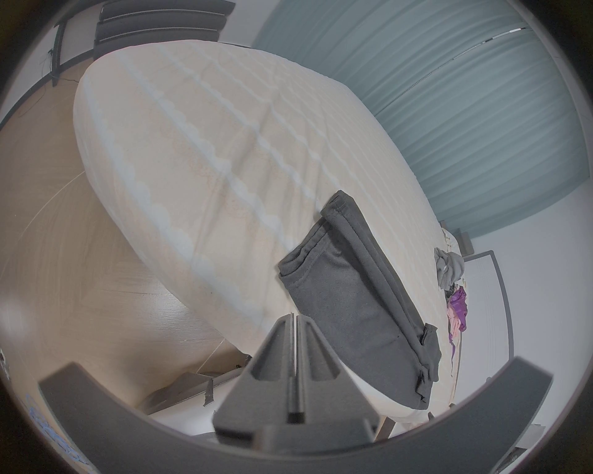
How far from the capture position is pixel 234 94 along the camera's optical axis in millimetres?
186

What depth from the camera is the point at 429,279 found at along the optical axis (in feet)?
1.464

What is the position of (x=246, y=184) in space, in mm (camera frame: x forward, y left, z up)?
(156, 50, 54)

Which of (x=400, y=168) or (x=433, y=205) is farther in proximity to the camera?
(x=433, y=205)

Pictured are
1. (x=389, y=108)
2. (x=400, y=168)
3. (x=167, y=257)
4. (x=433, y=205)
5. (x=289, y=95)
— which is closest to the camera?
(x=167, y=257)

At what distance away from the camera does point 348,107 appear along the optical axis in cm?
55.1

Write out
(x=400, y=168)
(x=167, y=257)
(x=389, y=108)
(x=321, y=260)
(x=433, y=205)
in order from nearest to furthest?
1. (x=167, y=257)
2. (x=321, y=260)
3. (x=400, y=168)
4. (x=389, y=108)
5. (x=433, y=205)

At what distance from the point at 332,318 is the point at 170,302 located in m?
0.496

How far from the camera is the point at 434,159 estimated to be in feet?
3.651

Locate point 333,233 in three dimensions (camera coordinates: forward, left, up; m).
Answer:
(0.202, -0.048, 0.005)

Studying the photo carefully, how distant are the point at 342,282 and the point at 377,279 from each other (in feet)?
0.204

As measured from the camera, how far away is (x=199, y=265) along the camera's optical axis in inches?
4.62

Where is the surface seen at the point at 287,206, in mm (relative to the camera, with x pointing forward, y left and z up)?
(179, 9, 35)

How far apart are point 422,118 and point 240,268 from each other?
5.786 ft

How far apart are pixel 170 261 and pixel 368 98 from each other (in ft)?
5.800

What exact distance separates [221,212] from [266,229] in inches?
1.76

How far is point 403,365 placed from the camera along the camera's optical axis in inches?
8.21

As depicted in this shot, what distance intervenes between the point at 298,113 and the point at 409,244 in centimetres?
42.6

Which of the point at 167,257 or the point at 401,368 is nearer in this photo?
the point at 167,257

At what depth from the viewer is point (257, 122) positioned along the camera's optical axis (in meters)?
0.191

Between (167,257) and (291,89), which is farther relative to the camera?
(291,89)

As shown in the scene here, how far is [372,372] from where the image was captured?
168 mm

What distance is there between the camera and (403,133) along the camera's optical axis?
44.52 inches
